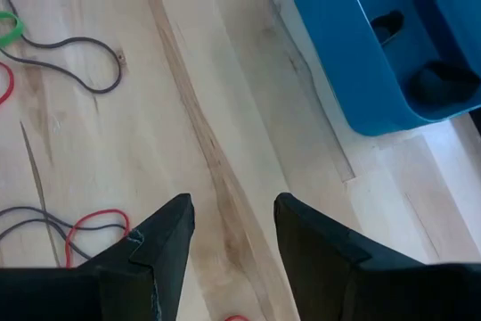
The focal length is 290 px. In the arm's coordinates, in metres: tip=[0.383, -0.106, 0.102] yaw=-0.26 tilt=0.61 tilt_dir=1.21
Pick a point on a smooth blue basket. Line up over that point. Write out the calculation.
Smooth blue basket: pixel (448, 32)
Where the gripper would land: (214, 218)
Error right in the image ≈ 0.203 m
Error up in the image ≈ 0.158 m
Image right, in the arm's axes = (cos(yaw), sin(yaw)) = (cos(-0.26), sin(-0.26)) = (0.966, -0.257)
Image up, in the arm's axes = (-sin(yaw), cos(yaw)) = (0.257, 0.966)
Move = error right · image right + error up · image up = 0.203 · (0.966, -0.257) + 0.158 · (0.257, 0.966) = (0.237, 0.100) m
Target = tip + move = (0.383, -0.106) + (0.237, 0.100) = (0.620, -0.006) m
Distance to move = √(0.237² + 0.100²) = 0.257 m
Lined up before the move (within 0.02 m)? 0.257 ≥ 0.02, so no
